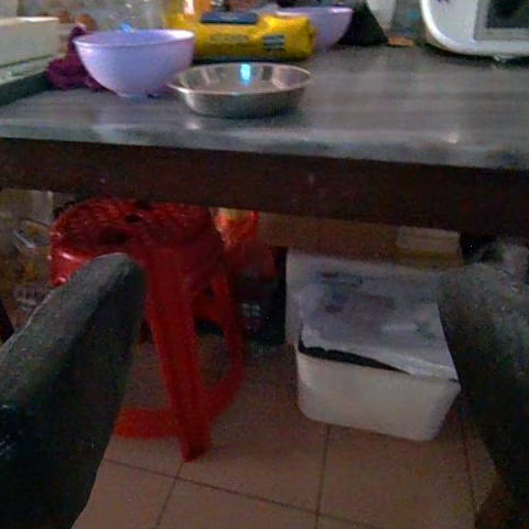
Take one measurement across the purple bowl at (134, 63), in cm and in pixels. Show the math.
Real size ≈ 12.5 cm
Opposite edges: (84, 65), (190, 61)
Apparent size = sqrt((190 - 84)^2 + (65 - 61)^2) = 106 px
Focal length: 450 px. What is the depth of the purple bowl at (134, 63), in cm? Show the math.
Depth = focal length * real size / apparent size = 450 * 12.5 / 106 = 53.1 cm
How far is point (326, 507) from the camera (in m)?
0.828
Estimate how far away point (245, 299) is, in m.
1.124
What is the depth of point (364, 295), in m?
0.913
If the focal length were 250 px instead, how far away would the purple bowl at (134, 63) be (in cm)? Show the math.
Depth = focal length * real size / apparent size = 250 * 12.5 / 106 = 29.5 cm
